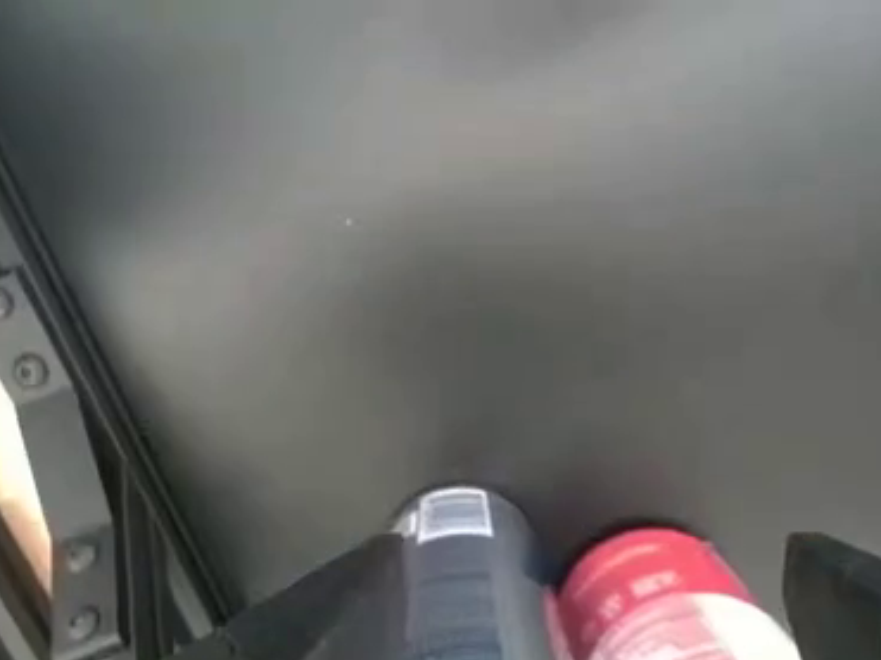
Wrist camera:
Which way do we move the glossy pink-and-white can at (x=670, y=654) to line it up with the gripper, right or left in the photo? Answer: left
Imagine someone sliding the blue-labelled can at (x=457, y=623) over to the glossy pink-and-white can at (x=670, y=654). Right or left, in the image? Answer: right
